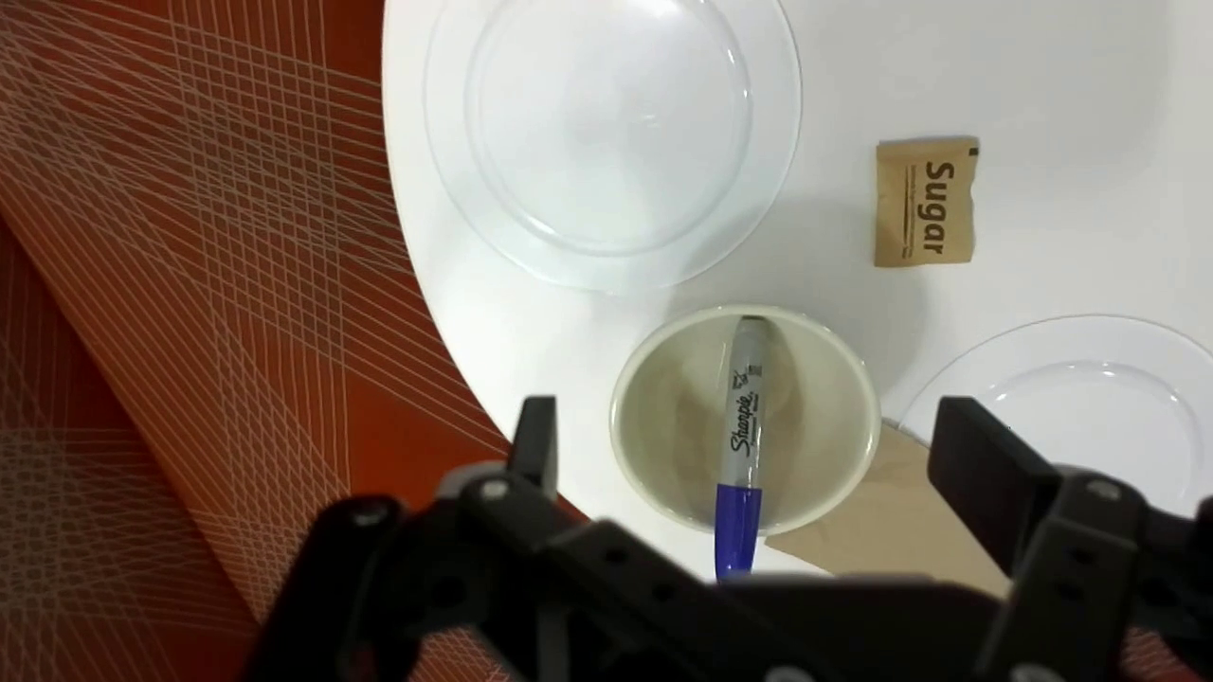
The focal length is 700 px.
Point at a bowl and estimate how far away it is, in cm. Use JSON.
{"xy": [667, 401], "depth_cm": 38.4}
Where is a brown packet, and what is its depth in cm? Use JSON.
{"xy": [924, 167], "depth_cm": 33.7}
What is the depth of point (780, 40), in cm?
32.2
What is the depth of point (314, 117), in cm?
61.8
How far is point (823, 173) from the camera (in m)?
0.345
